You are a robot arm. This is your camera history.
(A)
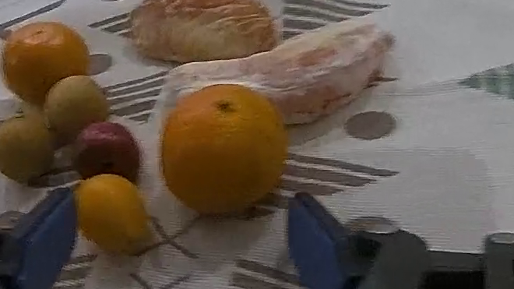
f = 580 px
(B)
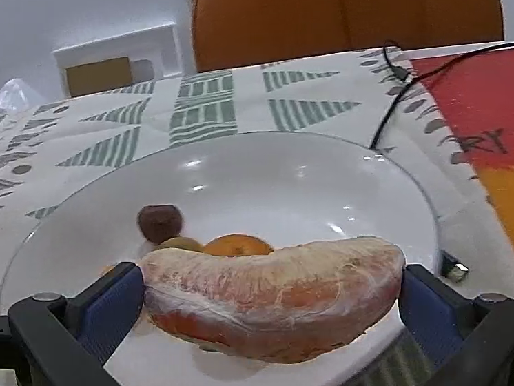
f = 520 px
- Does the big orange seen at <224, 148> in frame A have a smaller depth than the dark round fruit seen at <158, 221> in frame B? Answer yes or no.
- Yes
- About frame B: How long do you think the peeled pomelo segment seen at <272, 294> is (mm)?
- 65 mm
